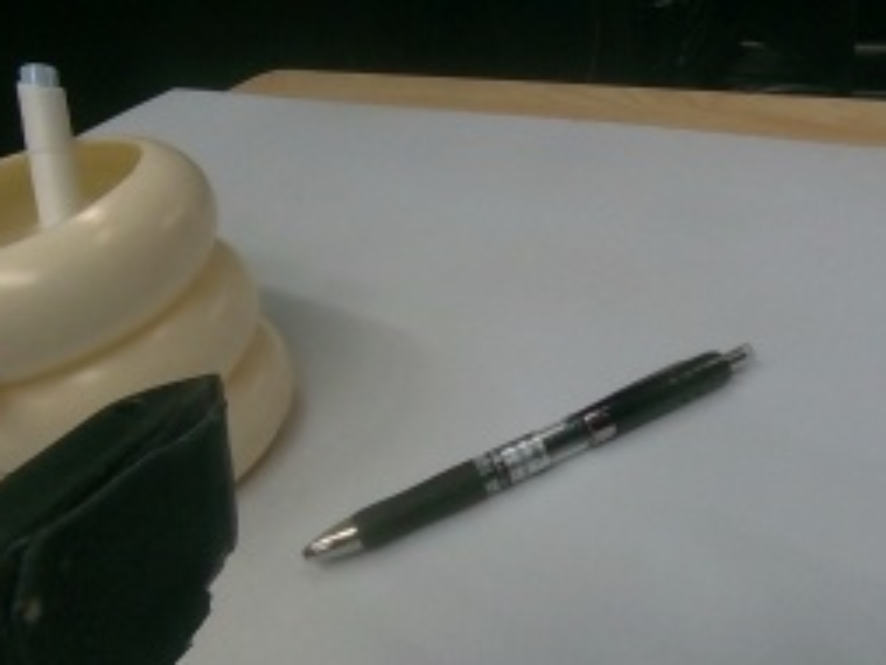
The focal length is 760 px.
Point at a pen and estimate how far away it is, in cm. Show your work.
Pixel: (688, 379)
Edge pixels: (306, 558), (751, 351)
Size in the image = sqrt((751 - 306)^2 + (558 - 351)^2) = 491 px
Physical size ≈ 14.9 cm
Distance = focal length * physical size / size in the image = 760 * 14.9 / 491 = 23.1 cm
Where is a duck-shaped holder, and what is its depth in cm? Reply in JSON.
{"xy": [26, 320], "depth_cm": 18.4}
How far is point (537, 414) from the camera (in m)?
0.250
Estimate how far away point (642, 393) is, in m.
0.237
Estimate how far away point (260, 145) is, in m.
0.496
